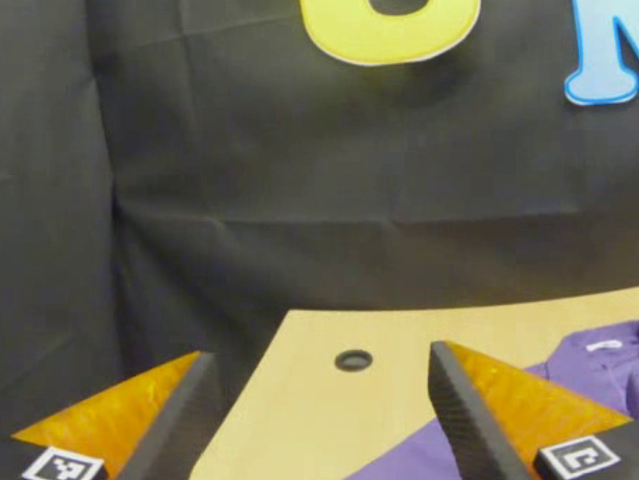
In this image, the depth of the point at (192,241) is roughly 0.97 metres.
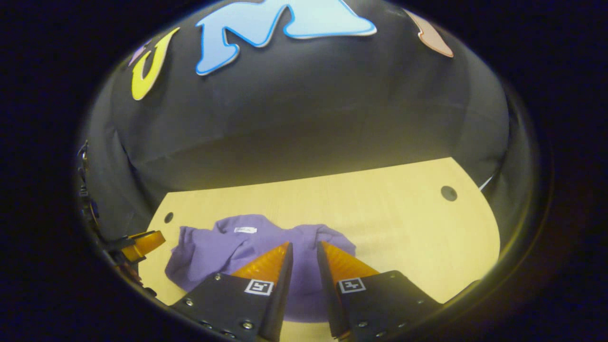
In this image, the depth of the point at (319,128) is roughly 0.30 metres.
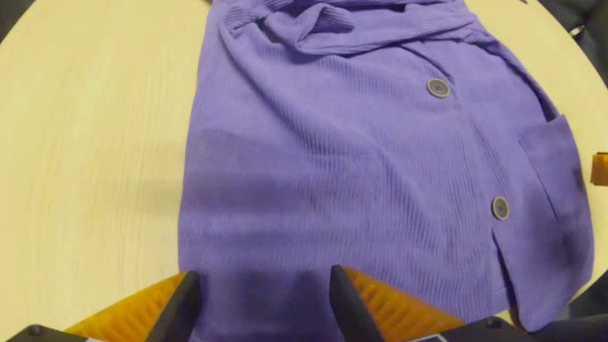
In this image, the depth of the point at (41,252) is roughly 0.15 metres.
